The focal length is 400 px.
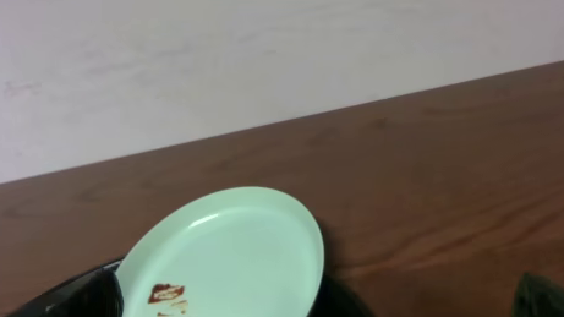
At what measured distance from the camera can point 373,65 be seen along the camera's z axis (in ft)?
1.877

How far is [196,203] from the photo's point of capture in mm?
368

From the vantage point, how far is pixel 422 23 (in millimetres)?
545

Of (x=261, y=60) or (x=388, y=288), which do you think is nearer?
(x=388, y=288)

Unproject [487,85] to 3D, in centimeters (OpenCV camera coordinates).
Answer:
(30.2, -10.8, 56.0)

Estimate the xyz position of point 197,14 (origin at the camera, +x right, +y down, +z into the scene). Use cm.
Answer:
(-11.2, -19.4, 54.2)

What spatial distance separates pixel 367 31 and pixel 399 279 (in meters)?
0.368

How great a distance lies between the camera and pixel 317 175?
0.461 meters

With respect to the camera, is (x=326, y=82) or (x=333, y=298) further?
(x=326, y=82)

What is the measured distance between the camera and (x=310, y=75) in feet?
1.902

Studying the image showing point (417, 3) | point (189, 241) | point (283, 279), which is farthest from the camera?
point (417, 3)

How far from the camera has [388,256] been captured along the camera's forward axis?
327mm

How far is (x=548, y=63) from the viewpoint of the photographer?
57.2 centimetres

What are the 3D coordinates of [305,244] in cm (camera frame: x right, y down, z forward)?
(1.8, 6.5, 30.0)

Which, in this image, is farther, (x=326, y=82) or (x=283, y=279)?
(x=326, y=82)

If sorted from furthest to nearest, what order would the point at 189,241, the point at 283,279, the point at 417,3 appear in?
1. the point at 417,3
2. the point at 189,241
3. the point at 283,279

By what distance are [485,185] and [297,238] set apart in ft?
0.655

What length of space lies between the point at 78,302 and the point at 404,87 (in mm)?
571

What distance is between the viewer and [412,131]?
1.627 feet

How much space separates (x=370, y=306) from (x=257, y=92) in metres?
0.381

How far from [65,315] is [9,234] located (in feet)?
1.759

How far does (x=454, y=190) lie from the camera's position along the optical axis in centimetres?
37.9

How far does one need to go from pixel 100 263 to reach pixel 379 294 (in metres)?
0.286
